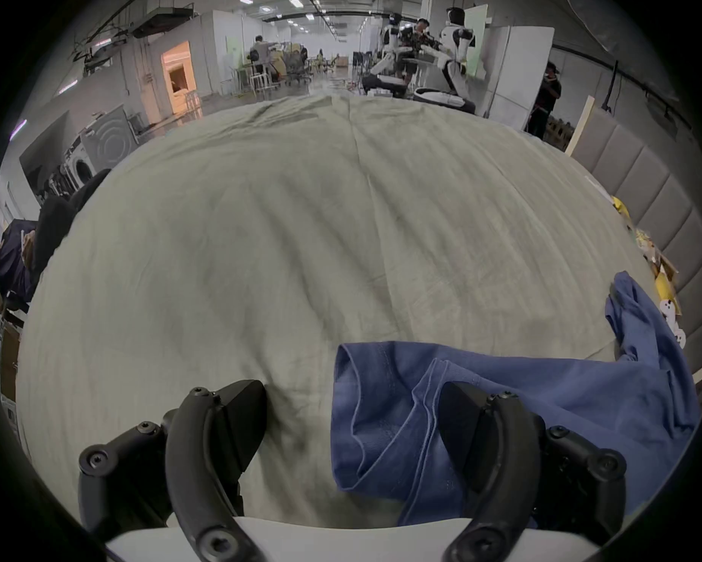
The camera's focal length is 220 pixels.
the spot at x=279, y=403 camera range ... 0.091 m.
distance camera to the spot at x=241, y=165 ... 0.218 m.
camera depth of the spot at x=253, y=187 ... 0.187 m.
depth to the spot at x=247, y=397 ... 0.079 m.
